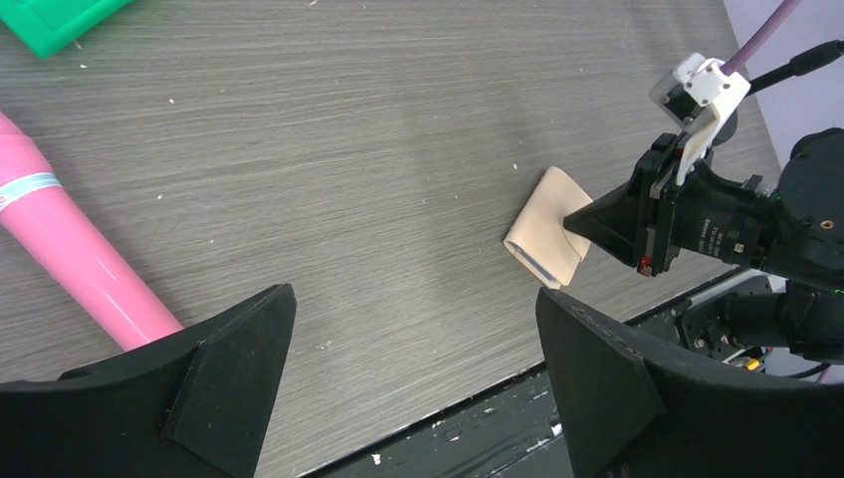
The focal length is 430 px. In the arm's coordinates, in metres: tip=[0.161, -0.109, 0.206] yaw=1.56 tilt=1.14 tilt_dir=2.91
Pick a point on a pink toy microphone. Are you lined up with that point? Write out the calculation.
Pink toy microphone: pixel (42, 218)
Spot straight below the gripper: (306, 316)
Error right in the image: about -0.156 m
Error up in the image: about 0.050 m
Image right, in the arm's axes = (cos(yaw), sin(yaw)) = (cos(1.56), sin(1.56)) = (0.011, 1.000)
Image up, in the arm's axes = (-sin(yaw), cos(yaw)) = (-1.000, 0.011)
Move = error right * image right + error up * image up = -0.156 * (0.011, 1.000) + 0.050 * (-1.000, 0.011) = (-0.052, -0.155) m
Target = tip + move = (0.161, -0.109) + (-0.052, -0.155) = (0.109, -0.264) m
Distance to move = sqrt((-0.052)^2 + (-0.155)^2) = 0.163 m
Lined up (within 0.02 m)? 0.163 >= 0.02, so no
